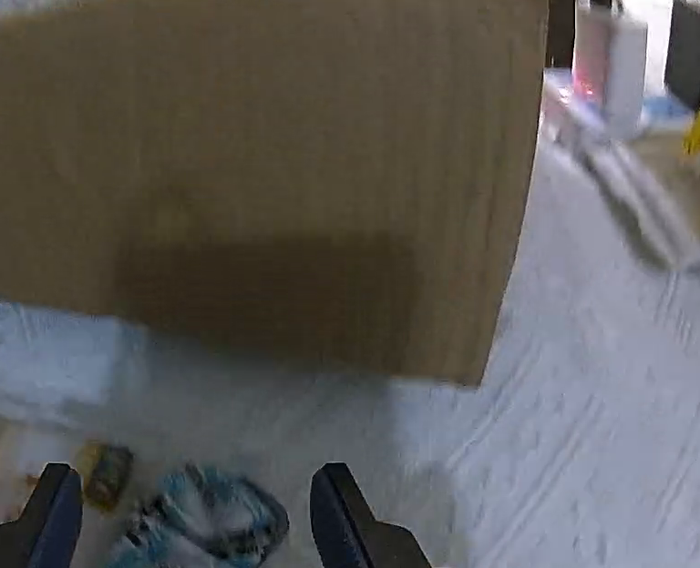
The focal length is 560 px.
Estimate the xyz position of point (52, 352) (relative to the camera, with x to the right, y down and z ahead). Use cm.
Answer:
(-11.9, 2.7, 20.3)

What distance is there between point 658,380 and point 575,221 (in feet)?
0.310

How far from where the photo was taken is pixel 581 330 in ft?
0.700

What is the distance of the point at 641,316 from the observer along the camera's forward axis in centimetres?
21.9

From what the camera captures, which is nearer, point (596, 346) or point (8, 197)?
point (8, 197)

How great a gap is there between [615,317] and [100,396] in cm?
20.9

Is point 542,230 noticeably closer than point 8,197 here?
No

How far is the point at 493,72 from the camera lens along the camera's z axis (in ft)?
0.440

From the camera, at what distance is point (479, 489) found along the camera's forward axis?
6.57 inches

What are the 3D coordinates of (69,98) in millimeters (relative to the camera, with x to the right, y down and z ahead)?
(-83, -60, 151)

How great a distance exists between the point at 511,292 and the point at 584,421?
64mm

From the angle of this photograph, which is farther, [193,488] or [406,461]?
[406,461]

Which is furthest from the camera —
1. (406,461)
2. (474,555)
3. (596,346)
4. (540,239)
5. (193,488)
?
(540,239)

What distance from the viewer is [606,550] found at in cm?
15.0

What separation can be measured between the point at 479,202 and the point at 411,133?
27 mm

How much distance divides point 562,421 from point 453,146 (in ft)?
0.334

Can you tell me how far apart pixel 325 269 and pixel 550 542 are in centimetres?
11.1

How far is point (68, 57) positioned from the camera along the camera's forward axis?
14.3 cm

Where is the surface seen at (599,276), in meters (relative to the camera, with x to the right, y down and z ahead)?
(0.114, -0.005, 0.236)

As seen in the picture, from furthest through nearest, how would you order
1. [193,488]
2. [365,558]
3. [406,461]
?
1. [406,461]
2. [193,488]
3. [365,558]

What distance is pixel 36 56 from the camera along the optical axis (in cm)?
14.3

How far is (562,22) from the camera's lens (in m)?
0.325

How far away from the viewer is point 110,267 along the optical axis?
18.8 centimetres
